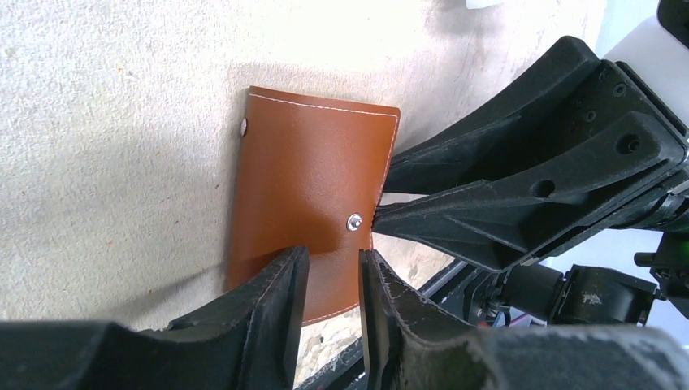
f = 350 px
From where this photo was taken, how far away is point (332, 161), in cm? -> 14.6
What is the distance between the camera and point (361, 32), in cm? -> 17.0
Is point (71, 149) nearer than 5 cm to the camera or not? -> no
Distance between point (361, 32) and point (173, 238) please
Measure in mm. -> 126
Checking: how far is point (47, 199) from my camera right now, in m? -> 0.100
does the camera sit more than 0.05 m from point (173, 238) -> yes
